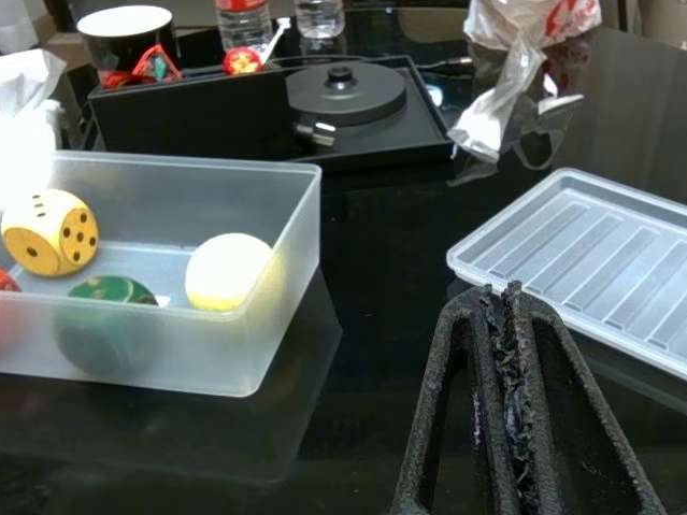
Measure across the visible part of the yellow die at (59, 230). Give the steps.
True size ≈ 6.5 cm
Endpoints: (12, 256), (93, 213)
Size in pixels = √((93 − 12)² + (256 − 213)²) = 92 px
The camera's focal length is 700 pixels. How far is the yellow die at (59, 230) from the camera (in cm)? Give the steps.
Depth = focal length × true size / size in pixels = 700 × 6.5 / 92 = 49.5 cm
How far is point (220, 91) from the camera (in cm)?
59.1
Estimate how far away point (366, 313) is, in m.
0.498
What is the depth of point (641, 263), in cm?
53.1
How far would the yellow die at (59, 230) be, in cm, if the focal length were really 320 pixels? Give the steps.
Depth = focal length × true size / size in pixels = 320 × 6.5 / 92 = 22.6 cm
